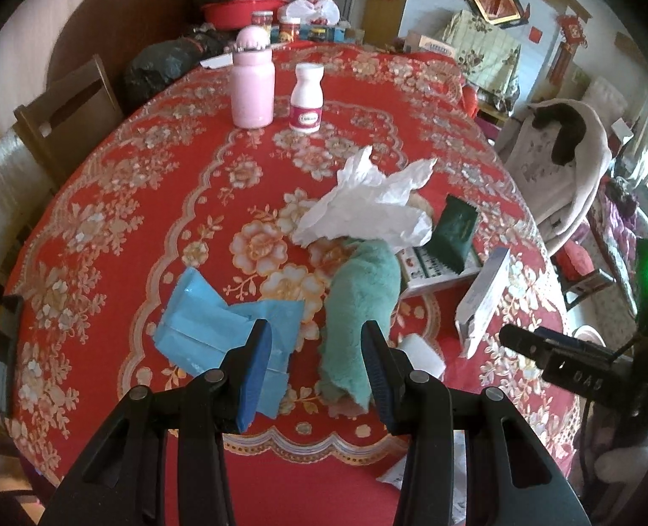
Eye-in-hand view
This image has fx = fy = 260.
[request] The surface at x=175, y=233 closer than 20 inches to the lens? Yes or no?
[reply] Yes
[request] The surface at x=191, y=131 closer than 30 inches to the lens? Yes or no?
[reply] Yes
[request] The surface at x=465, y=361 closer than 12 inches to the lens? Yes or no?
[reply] Yes
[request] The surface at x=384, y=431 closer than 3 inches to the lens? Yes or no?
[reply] No
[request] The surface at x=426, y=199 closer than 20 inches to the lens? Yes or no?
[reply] Yes
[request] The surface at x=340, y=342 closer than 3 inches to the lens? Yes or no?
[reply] No
